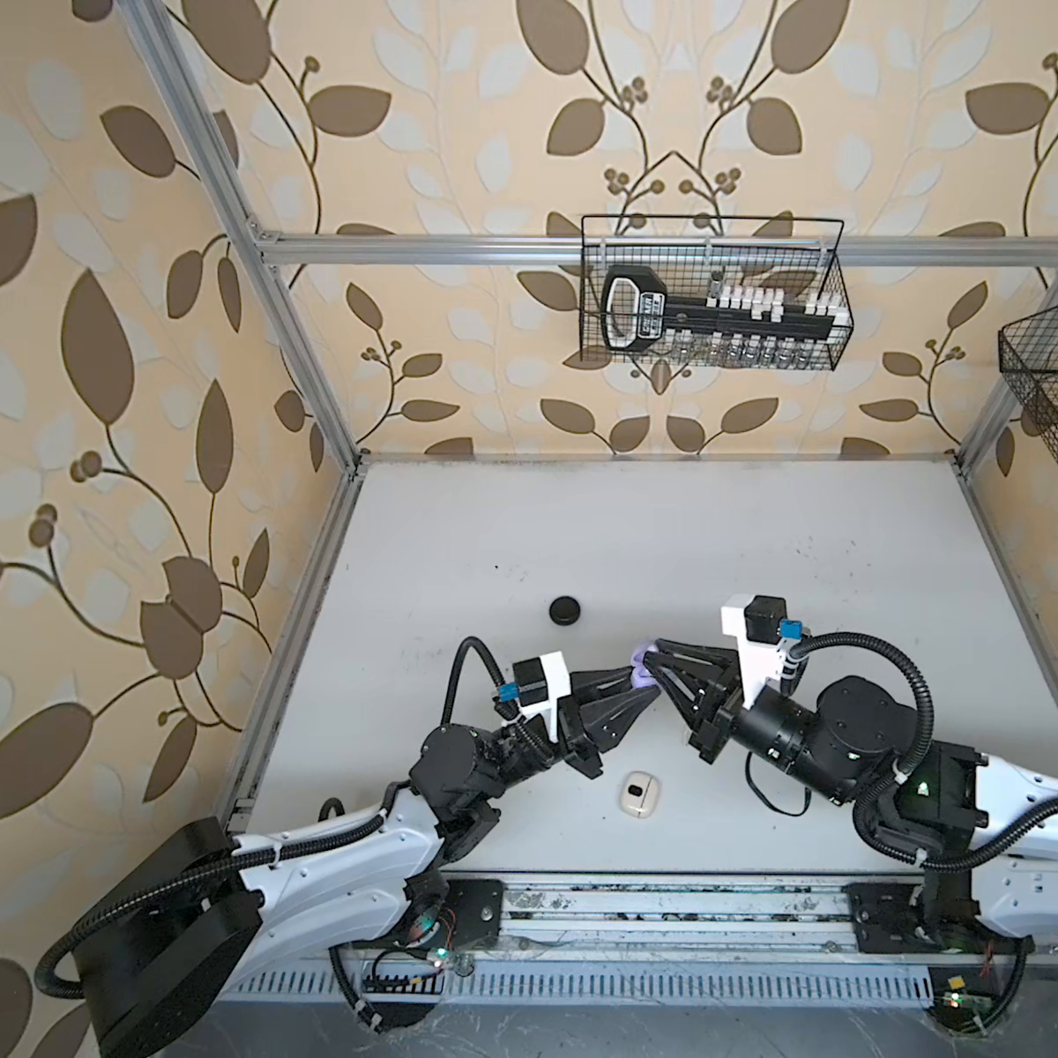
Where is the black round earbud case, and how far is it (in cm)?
(564, 610), 101.0 cm
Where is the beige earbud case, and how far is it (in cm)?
(639, 795), 81.8 cm
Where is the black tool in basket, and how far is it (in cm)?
(637, 313), 85.2 cm
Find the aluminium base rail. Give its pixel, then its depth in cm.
(528, 912), 76.1 cm
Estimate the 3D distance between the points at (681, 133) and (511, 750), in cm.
77.2
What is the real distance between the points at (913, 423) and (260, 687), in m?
1.19
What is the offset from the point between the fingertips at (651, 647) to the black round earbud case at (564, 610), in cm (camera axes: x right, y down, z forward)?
-11.4, 1.8, 40.1
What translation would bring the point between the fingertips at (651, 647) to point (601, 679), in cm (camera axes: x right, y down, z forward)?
-4.7, 3.6, 2.5
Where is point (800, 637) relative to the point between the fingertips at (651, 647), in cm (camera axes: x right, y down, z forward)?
11.3, -2.6, -9.6
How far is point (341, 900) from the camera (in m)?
0.57
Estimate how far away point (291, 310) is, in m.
1.02
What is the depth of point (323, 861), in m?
0.50
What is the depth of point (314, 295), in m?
1.01
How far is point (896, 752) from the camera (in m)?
0.46
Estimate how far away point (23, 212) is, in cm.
60.5
